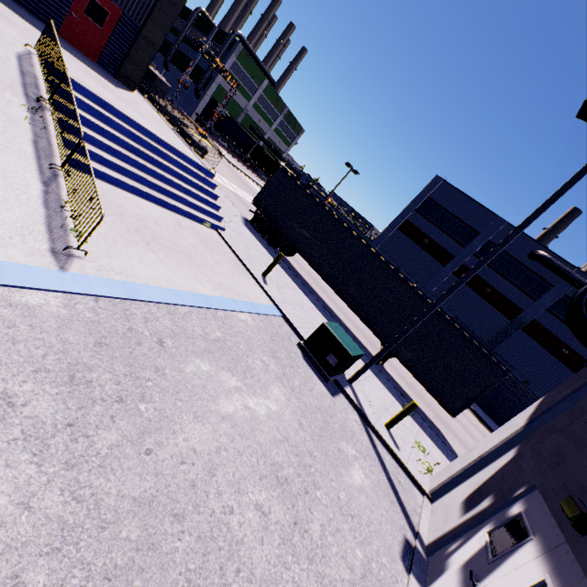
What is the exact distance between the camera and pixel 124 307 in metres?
5.20

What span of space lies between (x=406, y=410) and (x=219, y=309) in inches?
242

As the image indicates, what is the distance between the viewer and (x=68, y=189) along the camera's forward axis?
598 centimetres

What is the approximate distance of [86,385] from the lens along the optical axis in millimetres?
3691

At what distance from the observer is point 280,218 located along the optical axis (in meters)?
17.0

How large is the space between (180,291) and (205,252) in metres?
3.19

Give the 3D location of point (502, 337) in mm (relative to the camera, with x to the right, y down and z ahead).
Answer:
(20184, 4214, 28391)

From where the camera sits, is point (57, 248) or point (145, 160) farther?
point (145, 160)

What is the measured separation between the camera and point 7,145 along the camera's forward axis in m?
5.41

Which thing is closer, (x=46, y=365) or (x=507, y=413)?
(x=46, y=365)

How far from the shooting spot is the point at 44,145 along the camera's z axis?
613 cm

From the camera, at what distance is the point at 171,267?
735 cm

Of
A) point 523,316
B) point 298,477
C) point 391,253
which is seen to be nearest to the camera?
point 298,477

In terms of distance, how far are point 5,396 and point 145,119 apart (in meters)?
12.0

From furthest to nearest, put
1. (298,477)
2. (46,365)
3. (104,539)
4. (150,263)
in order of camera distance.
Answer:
(150,263)
(298,477)
(46,365)
(104,539)

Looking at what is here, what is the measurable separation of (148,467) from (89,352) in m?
1.76

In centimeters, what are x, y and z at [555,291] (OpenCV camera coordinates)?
(2402, -21, 2692)

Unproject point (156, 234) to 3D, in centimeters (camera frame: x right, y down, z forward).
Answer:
(-382, -165, 817)

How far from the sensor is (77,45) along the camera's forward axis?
12734mm

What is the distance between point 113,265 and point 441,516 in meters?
8.82

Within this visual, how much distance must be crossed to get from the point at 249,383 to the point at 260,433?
1100mm

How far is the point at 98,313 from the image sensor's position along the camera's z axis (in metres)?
4.70
